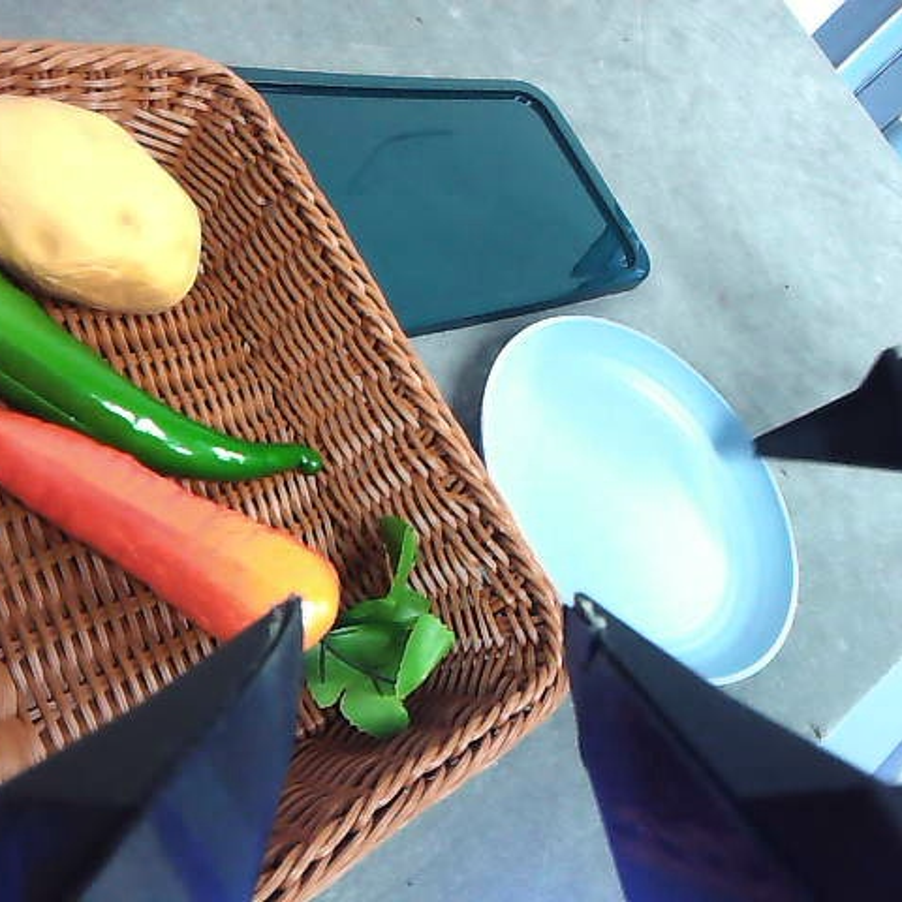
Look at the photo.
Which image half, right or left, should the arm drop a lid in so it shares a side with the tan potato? left
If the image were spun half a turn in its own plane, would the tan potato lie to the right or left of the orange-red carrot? right
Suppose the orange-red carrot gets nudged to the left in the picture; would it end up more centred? no
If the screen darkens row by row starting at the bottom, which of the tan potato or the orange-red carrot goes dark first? the orange-red carrot
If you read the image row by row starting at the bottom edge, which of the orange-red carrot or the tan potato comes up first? the orange-red carrot
